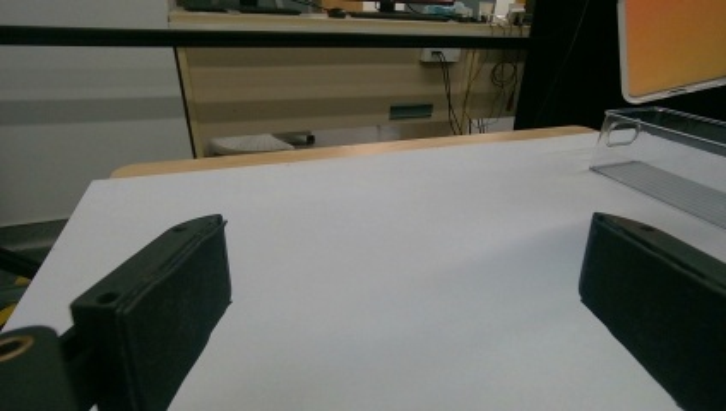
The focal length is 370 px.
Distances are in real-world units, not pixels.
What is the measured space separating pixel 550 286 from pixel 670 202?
0.764 ft

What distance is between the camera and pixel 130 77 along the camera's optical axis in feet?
3.838

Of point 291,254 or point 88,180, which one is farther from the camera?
point 88,180

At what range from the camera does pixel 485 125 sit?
5.807 ft

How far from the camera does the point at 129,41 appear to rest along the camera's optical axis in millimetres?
901

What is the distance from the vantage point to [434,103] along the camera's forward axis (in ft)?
5.412

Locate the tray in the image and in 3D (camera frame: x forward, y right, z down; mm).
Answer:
(668,161), at (391, 324, -47)

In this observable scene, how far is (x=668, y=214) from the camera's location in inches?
14.31

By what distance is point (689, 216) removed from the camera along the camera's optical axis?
36.2cm

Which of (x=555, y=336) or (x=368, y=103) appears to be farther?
(x=368, y=103)

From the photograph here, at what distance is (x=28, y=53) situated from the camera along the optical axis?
1048 millimetres

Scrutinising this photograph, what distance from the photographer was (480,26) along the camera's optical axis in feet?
4.945

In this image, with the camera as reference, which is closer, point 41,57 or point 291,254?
point 291,254

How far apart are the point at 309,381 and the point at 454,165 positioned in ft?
1.104

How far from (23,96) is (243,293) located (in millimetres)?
1305

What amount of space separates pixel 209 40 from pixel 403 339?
101.0 centimetres

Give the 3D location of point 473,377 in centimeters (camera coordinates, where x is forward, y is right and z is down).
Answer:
(19.4, 5.8, 9.0)

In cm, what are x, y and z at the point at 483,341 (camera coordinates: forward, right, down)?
(21.5, 7.0, 7.9)
